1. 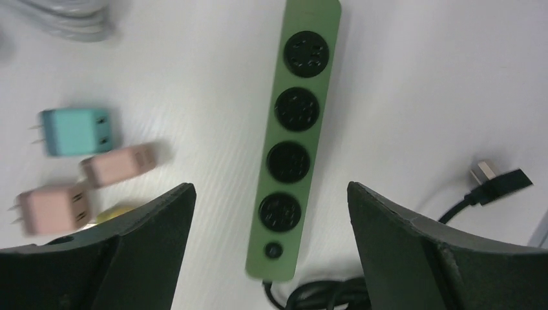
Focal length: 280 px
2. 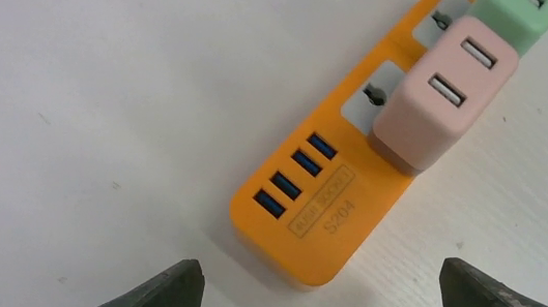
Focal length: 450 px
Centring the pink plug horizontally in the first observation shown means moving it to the right.
